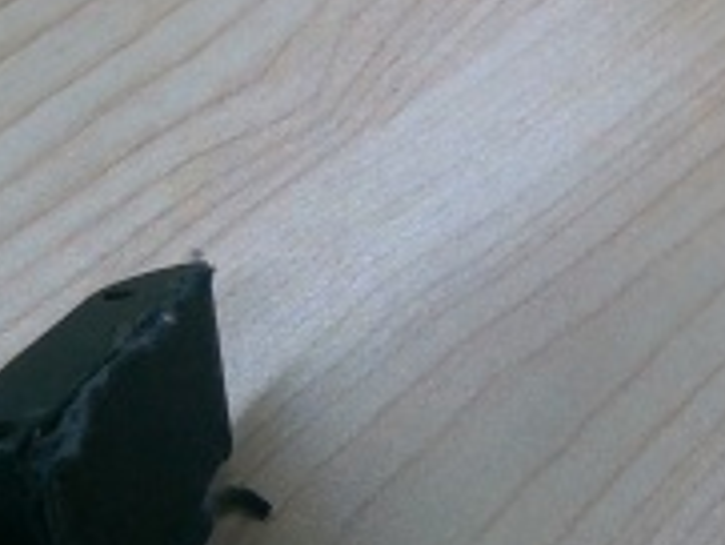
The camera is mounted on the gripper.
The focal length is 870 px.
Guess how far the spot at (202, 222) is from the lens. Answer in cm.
11.9cm
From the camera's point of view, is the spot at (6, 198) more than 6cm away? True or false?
true
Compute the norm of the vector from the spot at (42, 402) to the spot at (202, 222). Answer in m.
0.054m
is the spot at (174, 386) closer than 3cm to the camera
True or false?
false
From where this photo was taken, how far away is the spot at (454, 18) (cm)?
13.1cm
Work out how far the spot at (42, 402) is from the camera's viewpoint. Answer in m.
0.067m
